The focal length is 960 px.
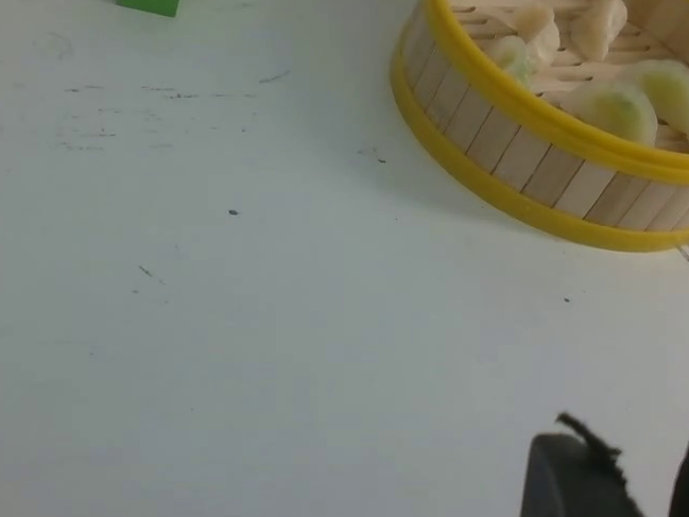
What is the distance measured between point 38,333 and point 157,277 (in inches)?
2.52

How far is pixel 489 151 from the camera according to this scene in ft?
1.710

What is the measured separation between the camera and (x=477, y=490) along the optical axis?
0.411 meters

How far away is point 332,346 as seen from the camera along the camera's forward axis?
438 mm

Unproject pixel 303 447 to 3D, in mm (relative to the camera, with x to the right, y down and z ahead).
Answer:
(-17, 78, 394)

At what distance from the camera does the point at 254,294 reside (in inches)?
17.46

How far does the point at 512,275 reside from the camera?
0.520m

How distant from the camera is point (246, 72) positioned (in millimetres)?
563

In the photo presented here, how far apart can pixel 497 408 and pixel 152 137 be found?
220 millimetres

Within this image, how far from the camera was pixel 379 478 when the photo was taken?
397 mm

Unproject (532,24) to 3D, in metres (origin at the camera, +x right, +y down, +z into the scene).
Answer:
(0.121, -0.151, 0.634)

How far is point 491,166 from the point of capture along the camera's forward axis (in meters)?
0.527

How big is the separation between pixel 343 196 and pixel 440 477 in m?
0.169

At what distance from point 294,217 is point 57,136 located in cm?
12.6

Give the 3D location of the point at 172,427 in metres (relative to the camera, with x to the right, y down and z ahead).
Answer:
(-0.068, 0.067, 0.377)

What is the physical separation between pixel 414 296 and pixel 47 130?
20.2 cm

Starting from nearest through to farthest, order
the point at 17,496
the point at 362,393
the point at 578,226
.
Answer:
the point at 17,496 < the point at 362,393 < the point at 578,226

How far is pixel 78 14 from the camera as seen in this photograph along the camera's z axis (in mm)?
545

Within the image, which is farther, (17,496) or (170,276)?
(170,276)

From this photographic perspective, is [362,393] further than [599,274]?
No

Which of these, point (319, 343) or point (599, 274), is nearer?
point (319, 343)

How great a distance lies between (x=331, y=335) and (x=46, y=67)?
0.214 m

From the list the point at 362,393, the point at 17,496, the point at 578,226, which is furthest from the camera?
the point at 578,226
